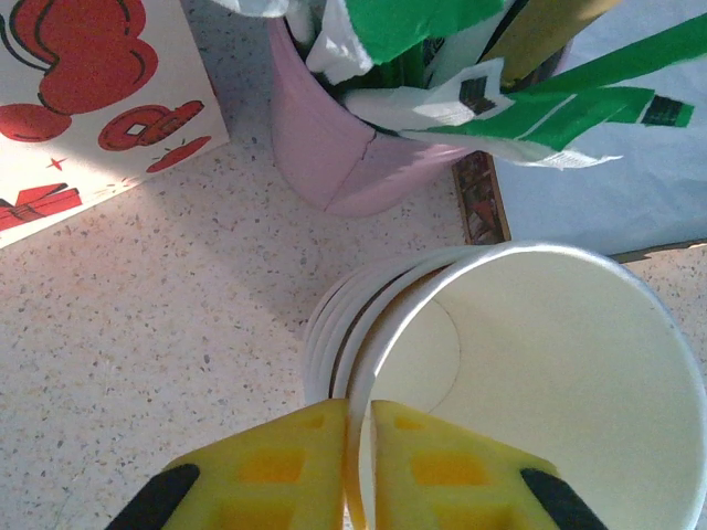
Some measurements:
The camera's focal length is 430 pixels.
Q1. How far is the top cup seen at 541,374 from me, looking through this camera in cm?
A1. approx. 14 cm

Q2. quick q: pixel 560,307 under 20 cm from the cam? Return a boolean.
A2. true

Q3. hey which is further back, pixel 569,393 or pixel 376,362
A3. pixel 569,393

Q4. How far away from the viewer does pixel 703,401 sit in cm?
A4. approx. 10 cm

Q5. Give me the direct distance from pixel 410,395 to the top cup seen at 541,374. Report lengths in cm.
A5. approx. 6 cm

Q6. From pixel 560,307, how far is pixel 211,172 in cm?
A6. approx. 22 cm

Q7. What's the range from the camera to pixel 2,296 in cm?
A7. approx. 25 cm

